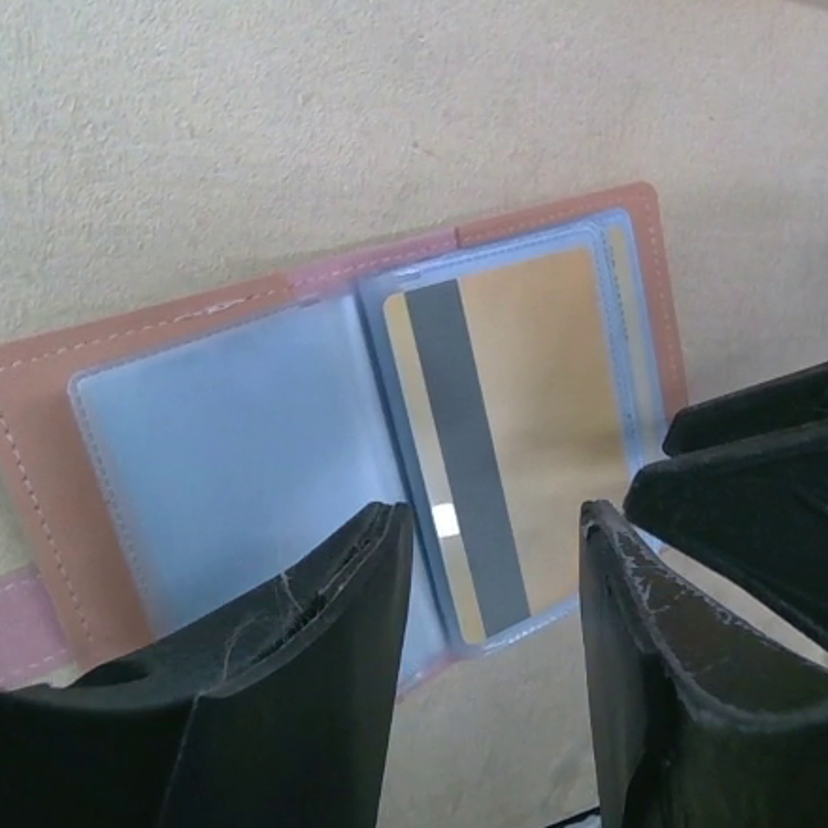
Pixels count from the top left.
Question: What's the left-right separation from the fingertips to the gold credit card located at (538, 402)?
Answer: 9 millimetres to the right

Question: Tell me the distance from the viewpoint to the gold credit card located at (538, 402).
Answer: 202 millimetres

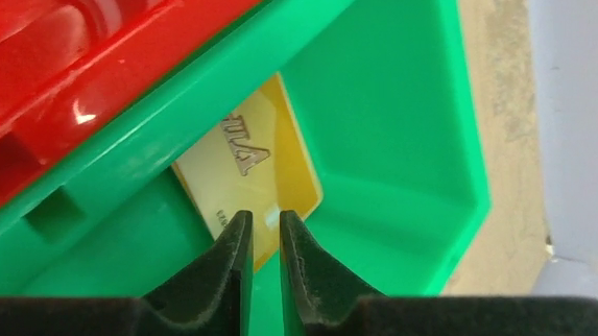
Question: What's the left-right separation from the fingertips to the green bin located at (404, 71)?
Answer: 48 millimetres to the right

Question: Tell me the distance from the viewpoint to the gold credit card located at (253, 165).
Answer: 178 millimetres

